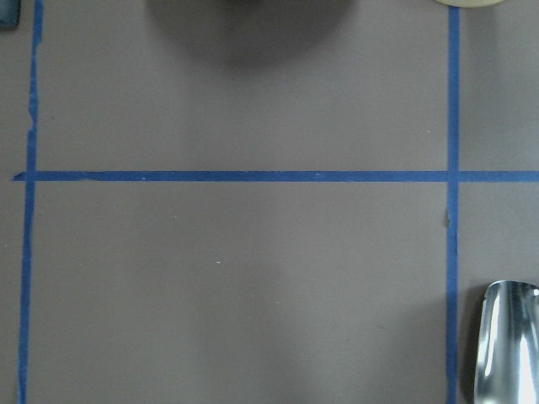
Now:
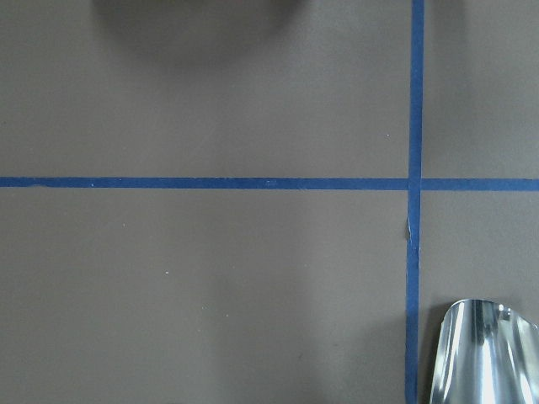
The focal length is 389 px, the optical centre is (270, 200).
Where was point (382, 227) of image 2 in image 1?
[424, 216]
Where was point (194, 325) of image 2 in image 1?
[246, 312]
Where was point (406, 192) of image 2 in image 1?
[445, 183]
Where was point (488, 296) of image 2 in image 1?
[520, 278]
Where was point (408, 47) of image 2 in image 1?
[444, 52]
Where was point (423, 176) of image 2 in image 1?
[460, 168]
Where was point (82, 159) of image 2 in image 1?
[134, 153]
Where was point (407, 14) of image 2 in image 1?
[443, 23]
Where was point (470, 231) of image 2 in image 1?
[503, 219]
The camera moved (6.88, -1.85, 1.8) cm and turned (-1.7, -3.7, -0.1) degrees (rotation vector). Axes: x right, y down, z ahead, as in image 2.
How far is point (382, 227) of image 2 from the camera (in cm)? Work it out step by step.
In image 1: (424, 216)
Lens distortion: small
Without the rotation = (424, 216) rotated by (1.7, 3.7, 0.1) degrees = (454, 205)
Disparity in x = 454 − 382 = 72 px
Pixels from centre = 454 − 270 = 184 px
Depth = (focal length × move right − pixels from centre × move ahead) / disparity = (389 × 6.88 − 184 × 1.8) / 72 = (2676.32 − 331.2) / 72 = 2345.12 / 72 = 32.6 cm
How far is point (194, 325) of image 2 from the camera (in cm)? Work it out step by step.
In image 1: (246, 312)
Lens distortion: small
Without the rotation = (246, 312) rotated by (1.7, 3.7, 0.1) degrees = (271, 299)
Disparity in x = 271 − 194 = 77 px
Pixels from centre = 271 − 270 = 1 px
Depth = (focal length × move right − pixels from centre × move ahead) / disparity = (389 × 6.88 − 1 × 1.8) / 77 = (2676.32 − 1.8) / 77 = 2674.52 / 77 = 34.7 cm
